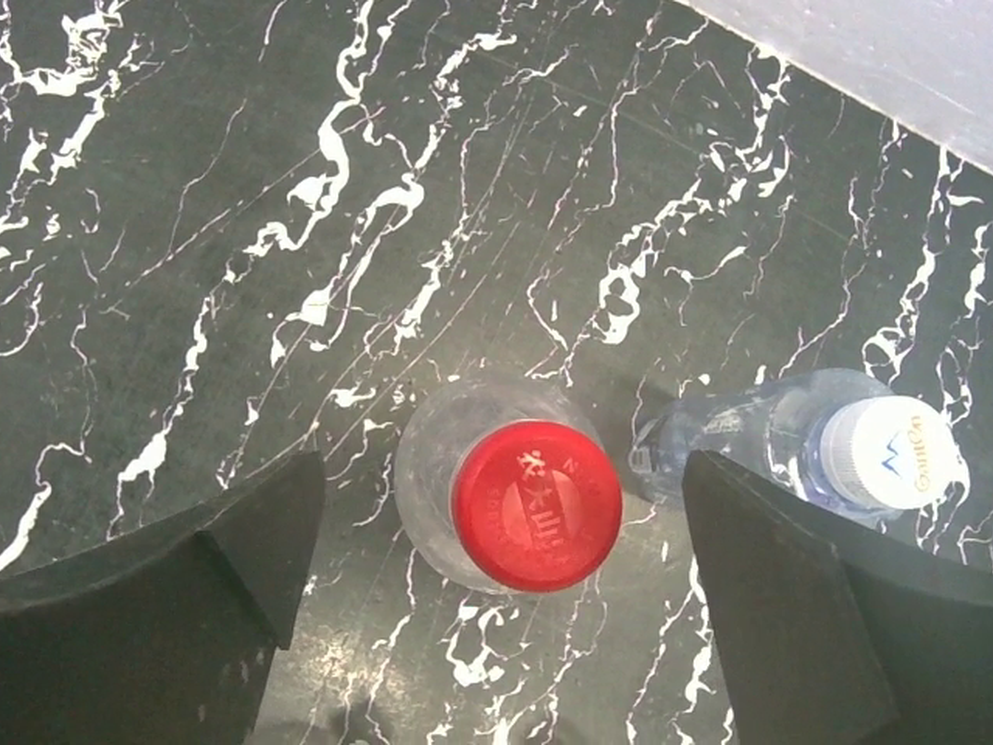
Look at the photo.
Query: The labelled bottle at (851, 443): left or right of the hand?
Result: right
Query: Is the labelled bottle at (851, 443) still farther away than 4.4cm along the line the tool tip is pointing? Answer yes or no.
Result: no
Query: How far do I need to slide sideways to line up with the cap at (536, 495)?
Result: right: 0.6cm
